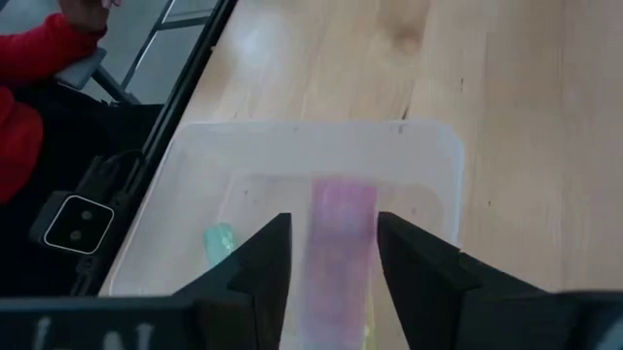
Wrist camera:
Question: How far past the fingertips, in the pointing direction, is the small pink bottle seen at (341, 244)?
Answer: roughly 9.0 cm

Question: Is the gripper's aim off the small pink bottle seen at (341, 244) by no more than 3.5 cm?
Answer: no

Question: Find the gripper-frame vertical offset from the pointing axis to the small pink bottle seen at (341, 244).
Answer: down by 6.4 cm

